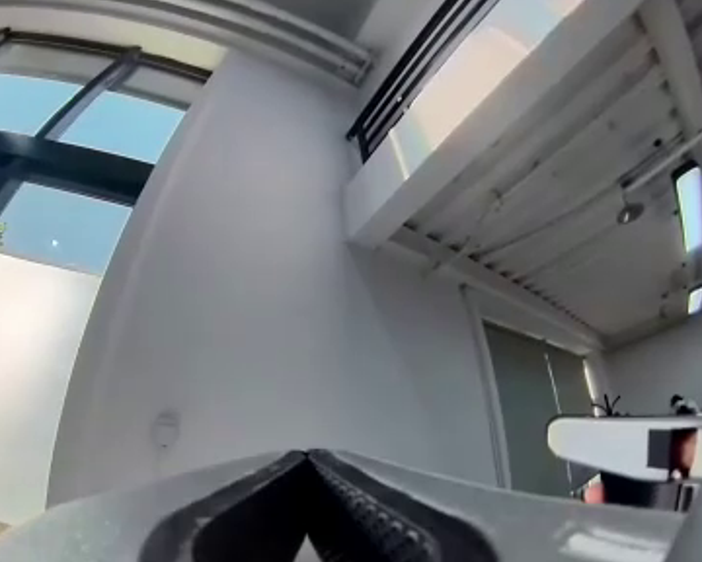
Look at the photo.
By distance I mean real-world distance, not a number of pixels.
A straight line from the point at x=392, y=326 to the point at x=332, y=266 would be 0.48m long.
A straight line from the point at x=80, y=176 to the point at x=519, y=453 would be 3.69m long.
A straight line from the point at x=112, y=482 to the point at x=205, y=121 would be 1.96m long.
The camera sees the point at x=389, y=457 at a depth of 1.23m.
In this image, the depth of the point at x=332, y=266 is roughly 1.61m.
